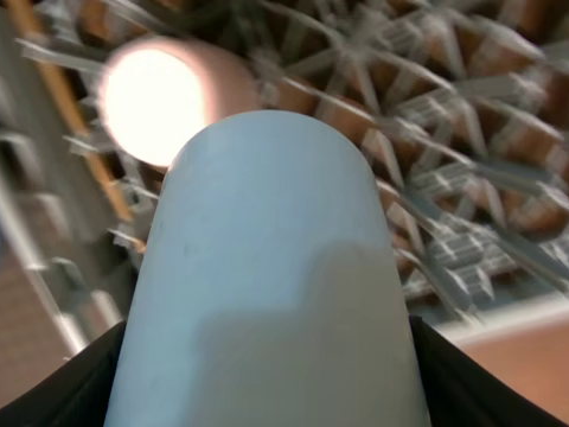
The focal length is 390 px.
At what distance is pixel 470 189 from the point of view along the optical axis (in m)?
0.266

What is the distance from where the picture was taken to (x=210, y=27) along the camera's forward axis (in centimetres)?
25.0

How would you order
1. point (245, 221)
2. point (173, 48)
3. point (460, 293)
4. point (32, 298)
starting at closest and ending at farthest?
1. point (245, 221)
2. point (173, 48)
3. point (460, 293)
4. point (32, 298)

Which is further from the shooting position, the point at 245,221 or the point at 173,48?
the point at 173,48

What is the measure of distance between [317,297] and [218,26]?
9.05 inches

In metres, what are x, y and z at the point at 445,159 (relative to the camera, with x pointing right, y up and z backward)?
(0.106, 0.036, -0.263)

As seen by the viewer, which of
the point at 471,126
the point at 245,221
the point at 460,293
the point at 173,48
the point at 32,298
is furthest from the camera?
the point at 32,298

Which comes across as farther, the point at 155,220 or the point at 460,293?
the point at 460,293

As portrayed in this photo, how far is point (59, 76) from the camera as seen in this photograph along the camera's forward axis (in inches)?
9.87

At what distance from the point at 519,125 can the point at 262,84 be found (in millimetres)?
165

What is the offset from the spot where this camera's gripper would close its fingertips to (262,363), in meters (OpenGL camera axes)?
(0.003, 0.009, 0.030)

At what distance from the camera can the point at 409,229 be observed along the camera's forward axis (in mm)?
276

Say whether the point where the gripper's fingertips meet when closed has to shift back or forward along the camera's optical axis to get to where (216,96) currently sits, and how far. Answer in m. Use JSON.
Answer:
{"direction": "forward", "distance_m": 0.076}

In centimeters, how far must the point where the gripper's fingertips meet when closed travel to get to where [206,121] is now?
11.2

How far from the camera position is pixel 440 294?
280mm

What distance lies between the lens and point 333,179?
0.095m

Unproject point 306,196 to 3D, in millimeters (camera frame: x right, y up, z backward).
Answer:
(5, 4, -88)

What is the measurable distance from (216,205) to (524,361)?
1.084 ft

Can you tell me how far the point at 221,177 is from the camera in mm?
91

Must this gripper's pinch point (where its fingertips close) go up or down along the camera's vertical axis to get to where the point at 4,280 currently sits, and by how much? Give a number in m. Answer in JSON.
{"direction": "down", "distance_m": 0.025}

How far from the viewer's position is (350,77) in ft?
0.829

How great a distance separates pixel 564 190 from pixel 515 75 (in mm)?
86

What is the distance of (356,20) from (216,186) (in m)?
0.200

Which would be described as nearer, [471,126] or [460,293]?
[471,126]

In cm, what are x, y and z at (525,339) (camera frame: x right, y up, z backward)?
(18.7, -9.8, -31.1)

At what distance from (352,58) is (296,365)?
225 mm

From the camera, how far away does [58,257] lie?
0.220 m
